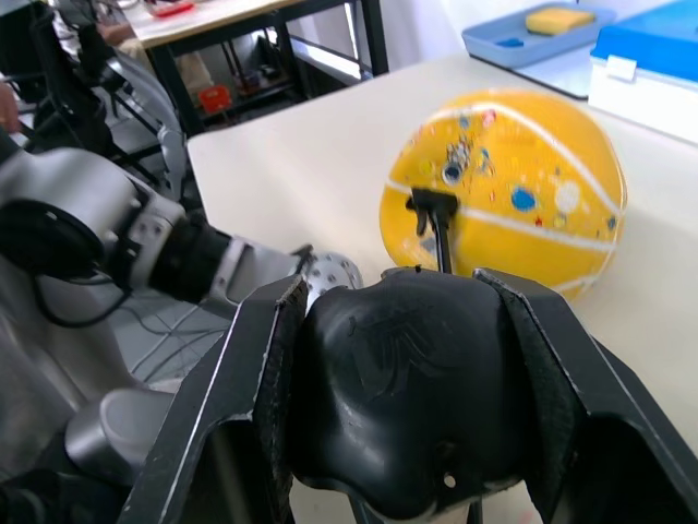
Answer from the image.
how much behind the point at (648, 127) is the point at (503, 62)
=> 8.0 inches farther.
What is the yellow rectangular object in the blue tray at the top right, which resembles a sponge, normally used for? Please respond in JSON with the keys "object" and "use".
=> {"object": "sponge", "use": "wiping and cleaning surfaces"}
Tell me the distance from the camera to the point seen at (513, 191).
=> Around 9.8 inches.
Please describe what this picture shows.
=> A black gripper is positioned over a white table bearing a round yellow object with white lines and colourful spots, with a silver and black robotic arm to the left and other furniture in the background.
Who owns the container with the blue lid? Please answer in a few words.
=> The photo does not reveal its owner.
Who's farther from the camera here, the point at (504, 415) or the point seen at (433, 203)?
=> The point seen at (433, 203).
